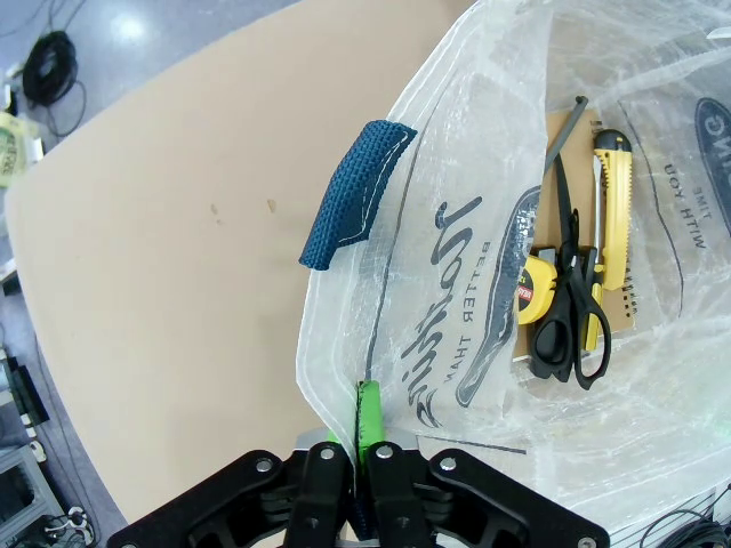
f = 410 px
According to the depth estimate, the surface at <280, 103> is 0.355 m from the camera.
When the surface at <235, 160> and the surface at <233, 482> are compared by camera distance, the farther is the surface at <235, 160>.
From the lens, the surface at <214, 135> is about 0.361 m away.
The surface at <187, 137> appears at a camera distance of 0.362 m.
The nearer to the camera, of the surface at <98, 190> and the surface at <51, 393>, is the surface at <98, 190>.
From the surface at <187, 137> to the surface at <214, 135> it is 0.028 m.
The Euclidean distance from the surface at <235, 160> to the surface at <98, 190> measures 0.160 m.
